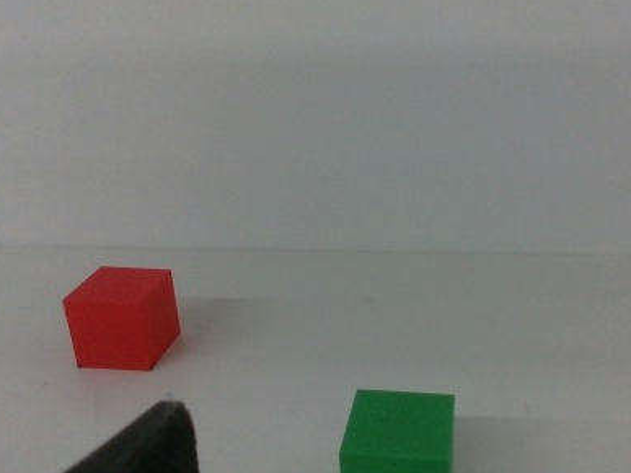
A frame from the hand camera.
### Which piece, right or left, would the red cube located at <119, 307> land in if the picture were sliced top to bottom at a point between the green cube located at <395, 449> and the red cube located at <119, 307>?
left

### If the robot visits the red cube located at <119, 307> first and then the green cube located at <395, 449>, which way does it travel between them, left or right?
right

